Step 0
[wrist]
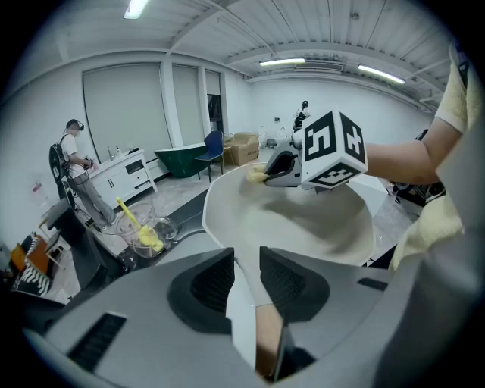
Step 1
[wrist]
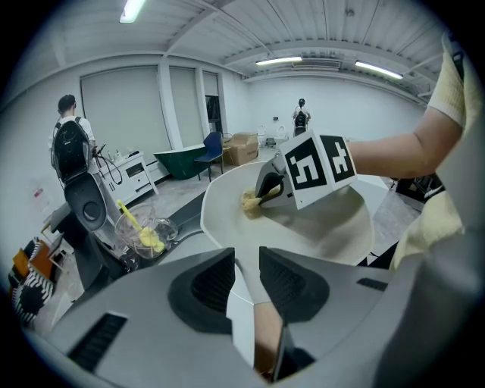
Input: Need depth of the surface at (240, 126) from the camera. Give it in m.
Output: 4.05 m
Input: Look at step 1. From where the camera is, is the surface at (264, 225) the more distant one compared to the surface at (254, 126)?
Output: no
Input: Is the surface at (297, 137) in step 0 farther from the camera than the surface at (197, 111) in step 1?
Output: no
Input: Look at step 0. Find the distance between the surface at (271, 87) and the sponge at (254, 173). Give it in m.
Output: 5.00 m
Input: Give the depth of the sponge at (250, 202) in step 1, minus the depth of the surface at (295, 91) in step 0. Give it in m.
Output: -2.74 m
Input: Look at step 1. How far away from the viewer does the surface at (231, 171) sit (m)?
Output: 0.28 m
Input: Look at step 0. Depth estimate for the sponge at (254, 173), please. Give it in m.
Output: 0.25 m
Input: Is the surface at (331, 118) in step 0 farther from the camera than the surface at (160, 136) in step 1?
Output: no
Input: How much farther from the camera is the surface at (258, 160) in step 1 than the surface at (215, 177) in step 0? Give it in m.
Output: 0.69 m
